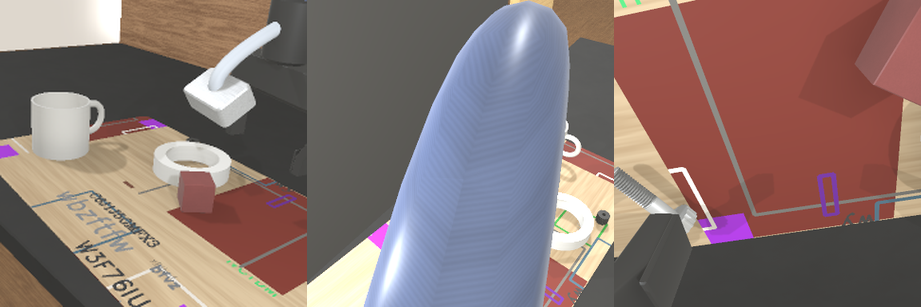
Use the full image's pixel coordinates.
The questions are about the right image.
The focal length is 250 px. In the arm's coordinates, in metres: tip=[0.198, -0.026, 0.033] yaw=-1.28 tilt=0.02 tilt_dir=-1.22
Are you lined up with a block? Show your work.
Block: at (920, 51)
Spot straight below the gripper: (803, 120)
Gap right in the picture ≈ 0.048 m
Gap up in the picture ≈ 0.051 m
Picture right, in the arm's axes = (cos(yaw), sin(yaw)) = (cos(-1.28), sin(-1.28)) = (0.287, -0.958)
Picture up, in the arm's axes = (-sin(yaw), cos(yaw)) = (0.958, 0.287)
Move = gap right * picture right + gap up * picture up = 0.048 * (0.287, -0.958) + 0.051 * (0.958, 0.287) = (0.063, -0.031) m
Goal = tip + move = (0.198, -0.026) + (0.063, -0.031) = (0.261, -0.057) m
Length of the move = sqrt(0.063^2 + (-0.031)^2) = 0.070 m
Lined up (within 0.02 m)? 0.070 >= 0.02, so no
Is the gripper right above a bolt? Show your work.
Bolt: at (648, 197)
Spot straight below the gripper: (803, 120)
Gap right in the picture ≈ -0.111 m
Gap up in the picture ≈ -0.051 m
Picture right, in the arm's axes = (cos(yaw), sin(yaw)) = (cos(-1.28), sin(-1.28)) = (0.287, -0.958)
Picture up, in the arm's axes = (-sin(yaw), cos(yaw)) = (0.958, 0.287)
Move = gap right * picture right + gap up * picture up = -0.111 * (0.287, -0.958) + (-0.051) * (0.958, 0.287) = (-0.081, 0.092) m
Goal = tip + move = (0.198, -0.026) + (-0.081, 0.092) = (0.117, 0.066) m
Length of the move = sqrt((-0.081)^2 + 0.092^2) = 0.123 m
Lined up (within 0.02 m)? 0.123 >= 0.02, so no
